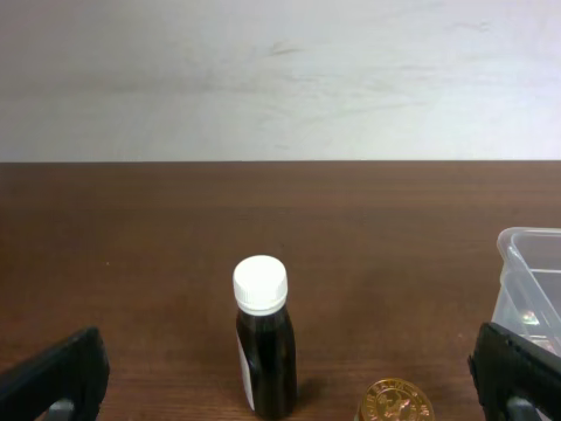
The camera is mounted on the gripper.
Range to the surface at (x=465, y=225)?
44.6 cm
Judging from the image, how far is the surface at (x=465, y=225) from the surface at (x=339, y=89)?
26.7 cm
i need the depth for the surface at (x=82, y=363)
8.6 cm
Distance between the surface at (x=82, y=363) and the surface at (x=23, y=63) please
64.8 cm
What's the depth of the surface at (x=339, y=89) in this frame?
56.5 cm
I'm wondering how far the surface at (x=71, y=138) is from the surface at (x=196, y=54).
25.7 cm
What's the distance from my viewpoint to the surface at (x=23, y=63)?
57.6 cm
